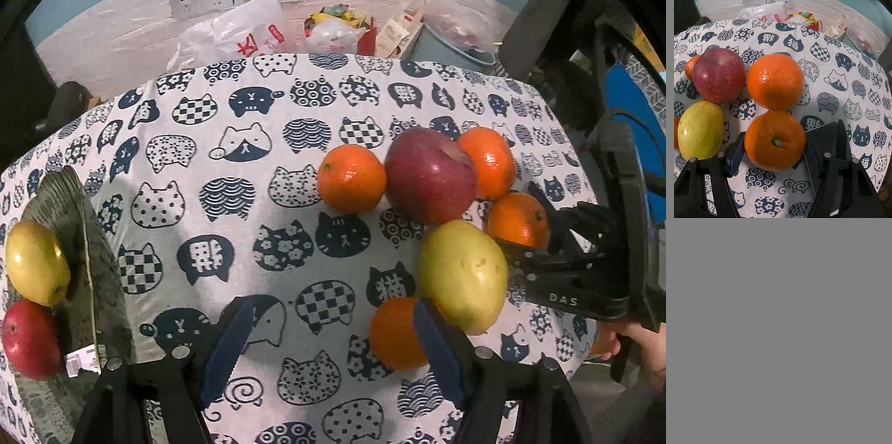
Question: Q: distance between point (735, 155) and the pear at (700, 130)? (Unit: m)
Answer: 0.043 m.

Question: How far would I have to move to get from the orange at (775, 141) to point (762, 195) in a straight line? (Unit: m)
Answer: 0.097 m.

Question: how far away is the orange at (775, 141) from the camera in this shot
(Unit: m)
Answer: 0.080 m.

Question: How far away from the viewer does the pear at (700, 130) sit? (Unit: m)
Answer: 0.073 m.

